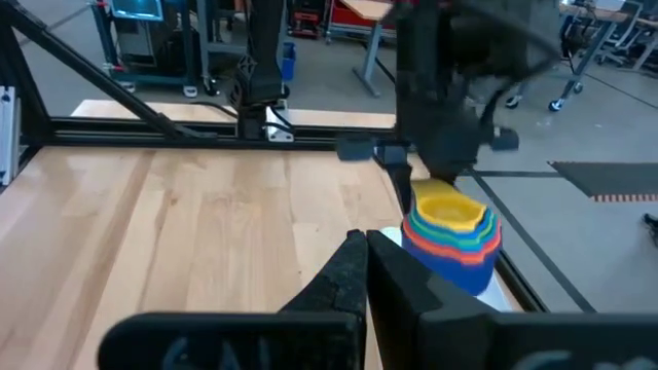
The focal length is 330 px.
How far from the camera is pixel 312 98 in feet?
9.37

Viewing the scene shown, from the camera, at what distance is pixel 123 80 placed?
2431 mm

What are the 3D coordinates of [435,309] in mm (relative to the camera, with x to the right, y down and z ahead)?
(18, 22, 58)

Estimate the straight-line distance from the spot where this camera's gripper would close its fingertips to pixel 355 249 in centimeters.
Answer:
2.1

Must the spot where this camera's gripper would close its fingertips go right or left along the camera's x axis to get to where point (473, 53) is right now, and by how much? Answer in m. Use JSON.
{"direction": "right", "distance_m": 0.104}

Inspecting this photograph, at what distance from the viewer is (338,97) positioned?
2953 millimetres

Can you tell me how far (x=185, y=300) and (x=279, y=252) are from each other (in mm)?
133

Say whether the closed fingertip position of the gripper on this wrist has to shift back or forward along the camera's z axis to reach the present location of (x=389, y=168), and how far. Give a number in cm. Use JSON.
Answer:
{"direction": "forward", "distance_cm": 22.6}

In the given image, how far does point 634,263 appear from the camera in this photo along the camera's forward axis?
1831mm

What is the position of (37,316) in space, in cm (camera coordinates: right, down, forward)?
(-31.4, 13.9, 35.3)

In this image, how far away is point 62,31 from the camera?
309.0 cm

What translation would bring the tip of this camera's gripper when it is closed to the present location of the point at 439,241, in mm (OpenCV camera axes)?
(81, 27, 170)

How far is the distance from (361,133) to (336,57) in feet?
11.06

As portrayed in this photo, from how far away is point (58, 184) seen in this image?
507 mm

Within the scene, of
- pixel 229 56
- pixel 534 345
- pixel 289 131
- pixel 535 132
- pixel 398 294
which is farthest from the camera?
pixel 535 132

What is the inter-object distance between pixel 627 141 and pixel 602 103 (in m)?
1.07

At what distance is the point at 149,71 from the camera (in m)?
2.51

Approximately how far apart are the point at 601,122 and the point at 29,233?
175.53 inches

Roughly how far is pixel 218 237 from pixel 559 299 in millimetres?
1726

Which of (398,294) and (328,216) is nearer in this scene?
(398,294)

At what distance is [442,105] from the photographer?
293 millimetres

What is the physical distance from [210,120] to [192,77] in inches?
85.16

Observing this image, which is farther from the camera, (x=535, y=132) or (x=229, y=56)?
(x=535, y=132)

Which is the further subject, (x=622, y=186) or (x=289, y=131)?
(x=622, y=186)

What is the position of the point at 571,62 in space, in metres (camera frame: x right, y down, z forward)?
(2.814, -1.458, 3.860)

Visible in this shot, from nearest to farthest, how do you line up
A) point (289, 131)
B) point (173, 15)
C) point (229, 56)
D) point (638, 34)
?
point (289, 131)
point (173, 15)
point (229, 56)
point (638, 34)

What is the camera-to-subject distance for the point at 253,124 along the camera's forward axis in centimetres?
64.3
